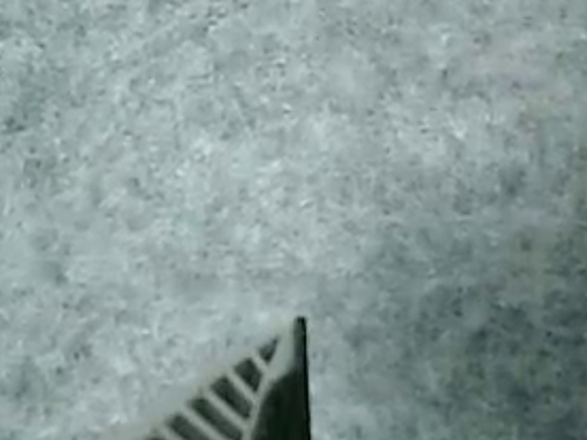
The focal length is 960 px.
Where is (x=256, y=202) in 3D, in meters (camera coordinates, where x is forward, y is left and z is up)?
(0.146, 0.006, 0.003)

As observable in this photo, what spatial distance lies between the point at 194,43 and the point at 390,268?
0.045m

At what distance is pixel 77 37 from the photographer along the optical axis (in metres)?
0.151

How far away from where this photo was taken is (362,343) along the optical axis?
0.142 meters

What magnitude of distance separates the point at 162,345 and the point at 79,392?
15 mm

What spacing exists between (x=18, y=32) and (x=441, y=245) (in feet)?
0.239

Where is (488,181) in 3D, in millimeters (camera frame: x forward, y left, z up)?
(138, -28, 5)

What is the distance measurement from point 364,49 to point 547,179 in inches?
1.31

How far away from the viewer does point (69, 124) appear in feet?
0.497

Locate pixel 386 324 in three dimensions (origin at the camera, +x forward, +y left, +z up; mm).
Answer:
(141, -14, -15)

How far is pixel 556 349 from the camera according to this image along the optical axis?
0.136m

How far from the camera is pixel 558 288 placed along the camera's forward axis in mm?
136

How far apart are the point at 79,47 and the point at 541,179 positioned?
73mm

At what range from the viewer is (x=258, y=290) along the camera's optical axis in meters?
0.146

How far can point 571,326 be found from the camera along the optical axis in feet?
0.444

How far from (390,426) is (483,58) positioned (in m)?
0.055

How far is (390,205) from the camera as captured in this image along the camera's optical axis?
0.142m

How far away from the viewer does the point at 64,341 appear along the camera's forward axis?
153mm
